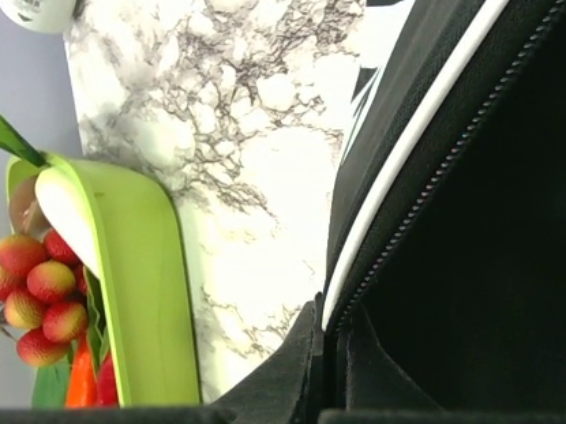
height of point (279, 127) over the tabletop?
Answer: 0.000 meters
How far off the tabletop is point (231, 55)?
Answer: 0.000 meters
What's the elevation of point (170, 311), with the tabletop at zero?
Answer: 0.025 meters
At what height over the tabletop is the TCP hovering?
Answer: 0.119 meters
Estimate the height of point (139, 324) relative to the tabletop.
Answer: 0.057 meters
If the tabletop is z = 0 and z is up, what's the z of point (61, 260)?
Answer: 0.077 meters
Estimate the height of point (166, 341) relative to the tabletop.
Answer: 0.033 meters
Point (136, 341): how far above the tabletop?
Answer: 0.062 meters
